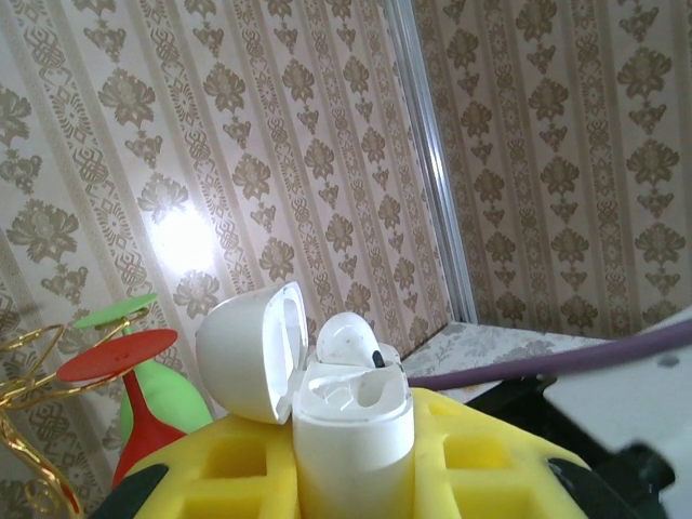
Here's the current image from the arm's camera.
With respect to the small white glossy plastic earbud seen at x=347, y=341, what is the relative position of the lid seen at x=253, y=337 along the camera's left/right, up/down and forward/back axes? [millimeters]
Left: 15 millimeters, up: 5 millimeters and back: 21 millimeters
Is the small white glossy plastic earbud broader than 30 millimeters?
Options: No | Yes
No
